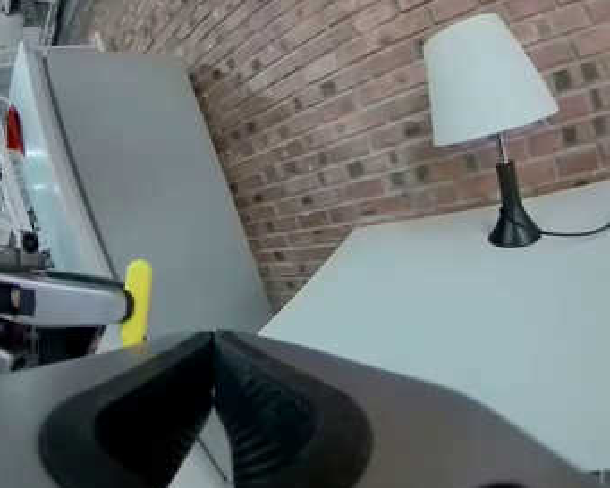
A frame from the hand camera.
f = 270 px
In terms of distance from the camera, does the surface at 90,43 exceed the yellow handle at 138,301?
yes
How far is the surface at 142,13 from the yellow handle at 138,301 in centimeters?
141.3 centimetres
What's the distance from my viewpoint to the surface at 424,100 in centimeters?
63.0 centimetres
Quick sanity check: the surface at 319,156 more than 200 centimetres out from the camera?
no
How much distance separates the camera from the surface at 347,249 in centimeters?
72.5 centimetres
